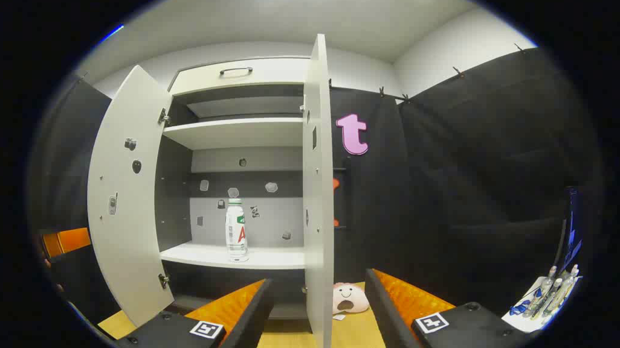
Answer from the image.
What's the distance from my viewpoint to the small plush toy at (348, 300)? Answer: 24.1 inches
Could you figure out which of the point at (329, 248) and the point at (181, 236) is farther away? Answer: The point at (181, 236)
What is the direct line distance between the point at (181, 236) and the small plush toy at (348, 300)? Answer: 29.3 inches
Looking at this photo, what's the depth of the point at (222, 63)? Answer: 22.7 inches
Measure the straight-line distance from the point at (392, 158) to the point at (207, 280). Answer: 50.0 inches
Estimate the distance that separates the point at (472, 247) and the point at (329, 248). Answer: 38.3 inches
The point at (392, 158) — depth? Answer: 44.1 inches
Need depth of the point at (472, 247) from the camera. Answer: 26.3 inches
